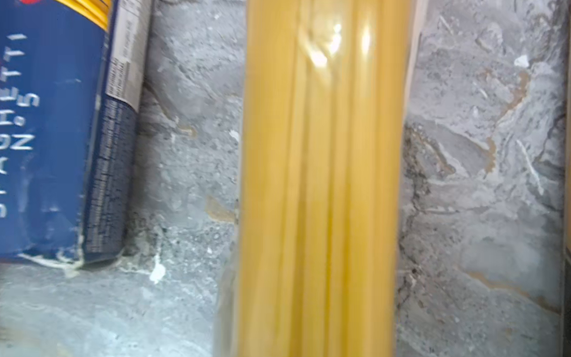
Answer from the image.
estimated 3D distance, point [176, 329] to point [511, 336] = 136 millimeters
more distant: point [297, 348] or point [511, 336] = point [511, 336]
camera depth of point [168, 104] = 174 millimeters
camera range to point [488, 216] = 149 millimeters
